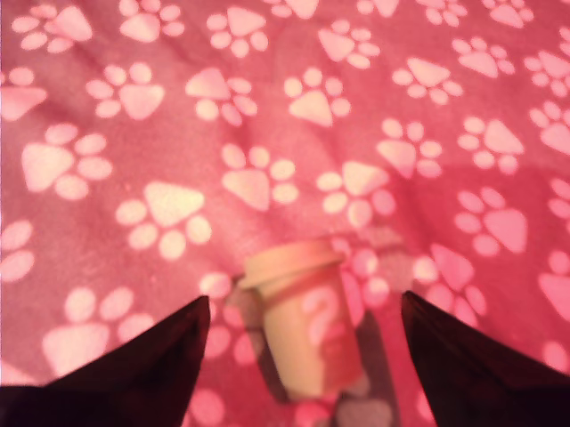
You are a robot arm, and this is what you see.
Taking depth into account, the capsule near (303, 329) and the point at (394, 400) are 4.7 cm apart.
Measured from the camera, the point at (384, 290) is 15.2 cm away.
Measured from the camera, the capsule near (303, 329) is 11.6 cm away.
Compared with the point at (164, 356), the point at (152, 306) is farther from the lens by 4.3 cm.
The depth of the point at (394, 400) is 13.6 cm.
The 3D distance between the point at (384, 290) and the point at (164, 356) comes to 8.7 cm.
